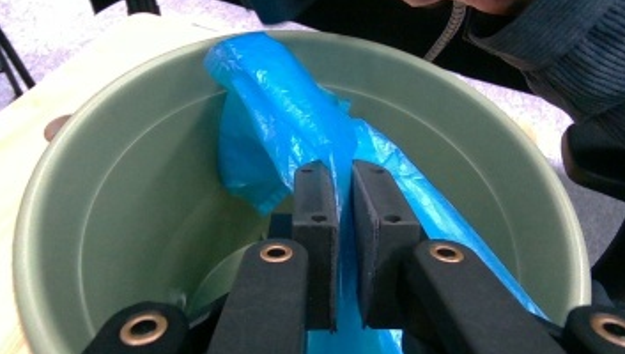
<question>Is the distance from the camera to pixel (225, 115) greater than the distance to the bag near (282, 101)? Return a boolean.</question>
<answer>true</answer>
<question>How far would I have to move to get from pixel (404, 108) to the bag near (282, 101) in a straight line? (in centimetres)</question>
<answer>10.5 cm</answer>
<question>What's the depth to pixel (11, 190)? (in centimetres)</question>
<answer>36.4 cm</answer>
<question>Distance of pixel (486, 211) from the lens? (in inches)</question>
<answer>8.0 in</answer>
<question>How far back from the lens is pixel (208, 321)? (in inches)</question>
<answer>2.6 in</answer>
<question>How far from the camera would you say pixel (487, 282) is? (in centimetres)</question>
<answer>6.4 cm</answer>
